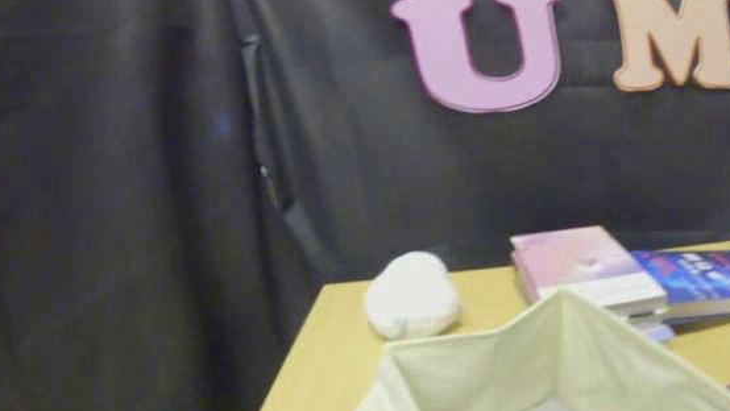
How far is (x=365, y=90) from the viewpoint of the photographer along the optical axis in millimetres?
892

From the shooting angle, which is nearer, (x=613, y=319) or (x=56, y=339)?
(x=613, y=319)

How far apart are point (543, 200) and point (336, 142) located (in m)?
0.47

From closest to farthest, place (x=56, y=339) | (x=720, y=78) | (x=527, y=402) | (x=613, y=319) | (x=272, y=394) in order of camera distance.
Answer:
(x=613, y=319)
(x=527, y=402)
(x=56, y=339)
(x=272, y=394)
(x=720, y=78)

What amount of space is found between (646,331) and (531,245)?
25.1cm

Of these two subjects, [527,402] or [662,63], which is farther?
[662,63]

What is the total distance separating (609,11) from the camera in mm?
712

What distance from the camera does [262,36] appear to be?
2.741 feet

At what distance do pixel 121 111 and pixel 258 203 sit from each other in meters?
0.39

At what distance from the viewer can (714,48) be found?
662 millimetres

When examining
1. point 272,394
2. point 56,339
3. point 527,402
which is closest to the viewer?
point 527,402

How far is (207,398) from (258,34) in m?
0.82

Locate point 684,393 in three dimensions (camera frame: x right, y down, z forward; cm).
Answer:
(23.7, 14.8, 22.5)

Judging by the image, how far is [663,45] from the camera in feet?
2.31

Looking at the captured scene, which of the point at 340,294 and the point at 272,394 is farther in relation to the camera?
the point at 340,294

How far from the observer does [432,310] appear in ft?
1.95

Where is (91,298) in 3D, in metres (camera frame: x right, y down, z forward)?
(-0.382, 0.126, 0.500)

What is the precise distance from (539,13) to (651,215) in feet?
1.85

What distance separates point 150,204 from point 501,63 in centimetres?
71.2

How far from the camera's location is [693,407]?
0.21 m

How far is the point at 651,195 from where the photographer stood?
2.678 feet

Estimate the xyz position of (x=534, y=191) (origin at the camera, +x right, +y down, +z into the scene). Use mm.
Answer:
(363, -44, 887)

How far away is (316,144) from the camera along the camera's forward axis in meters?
0.90
